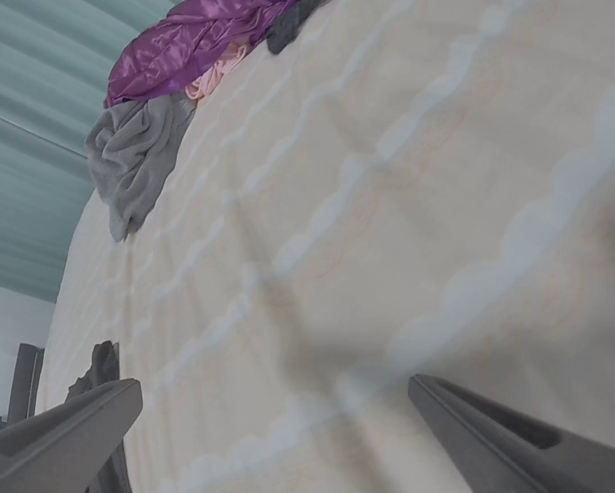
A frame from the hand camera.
how much farther the surface at column 236, row 23 is than the surface at column 262, row 226 - 11.8 centimeters
the surface at column 200, row 173 depth from viewpoint - 27.9 centimeters
greater camera distance (the surface at column 209, row 481, the surface at column 375, row 348) - The surface at column 209, row 481
camera-to-surface at column 417, row 115 distance - 13.1 centimeters
the surface at column 9, row 221 z distance from camera - 140.2 centimeters
Distance (the surface at column 375, row 348, the surface at column 209, row 481) - 12.8 centimeters
Distance (the surface at column 236, row 23, the surface at column 200, row 173) - 20.3 centimeters
